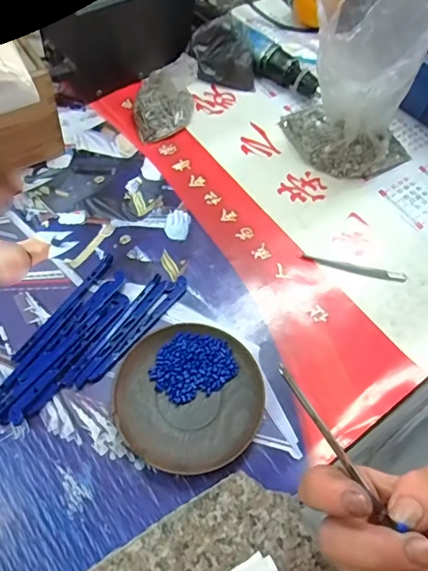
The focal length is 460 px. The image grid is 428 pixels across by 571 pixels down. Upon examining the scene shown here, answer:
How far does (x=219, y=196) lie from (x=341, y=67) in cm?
17.0

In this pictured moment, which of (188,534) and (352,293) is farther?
(352,293)

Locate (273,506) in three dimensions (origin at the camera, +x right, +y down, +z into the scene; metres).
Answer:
(0.040, 0.151, 0.311)

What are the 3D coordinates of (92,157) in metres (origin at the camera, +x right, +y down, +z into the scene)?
(-0.131, -0.139, 0.493)

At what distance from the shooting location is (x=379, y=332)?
0.418 m

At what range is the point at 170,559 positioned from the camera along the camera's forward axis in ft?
0.950

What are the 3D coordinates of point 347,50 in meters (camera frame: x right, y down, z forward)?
(0.123, -0.218, 0.423)

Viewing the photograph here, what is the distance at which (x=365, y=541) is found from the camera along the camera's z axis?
0.206 m

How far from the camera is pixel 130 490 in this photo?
0.330m

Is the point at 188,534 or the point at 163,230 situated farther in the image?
the point at 163,230

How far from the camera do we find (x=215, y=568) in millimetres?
290

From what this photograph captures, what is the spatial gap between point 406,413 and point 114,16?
0.500 metres

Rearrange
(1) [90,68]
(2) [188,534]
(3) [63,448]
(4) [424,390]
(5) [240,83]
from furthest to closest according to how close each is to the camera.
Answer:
(5) [240,83] → (1) [90,68] → (4) [424,390] → (3) [63,448] → (2) [188,534]

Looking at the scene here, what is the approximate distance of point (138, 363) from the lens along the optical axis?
14.55 inches

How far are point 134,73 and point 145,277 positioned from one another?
0.915ft

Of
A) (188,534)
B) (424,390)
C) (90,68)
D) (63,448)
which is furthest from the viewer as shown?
(90,68)

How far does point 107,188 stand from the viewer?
0.472m

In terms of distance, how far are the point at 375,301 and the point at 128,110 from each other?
1.148 ft

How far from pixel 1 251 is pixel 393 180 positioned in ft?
1.388

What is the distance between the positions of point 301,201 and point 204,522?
1.078ft

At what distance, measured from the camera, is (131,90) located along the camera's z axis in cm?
54.4

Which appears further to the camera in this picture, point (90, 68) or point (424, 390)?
point (90, 68)

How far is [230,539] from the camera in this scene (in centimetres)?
29.8
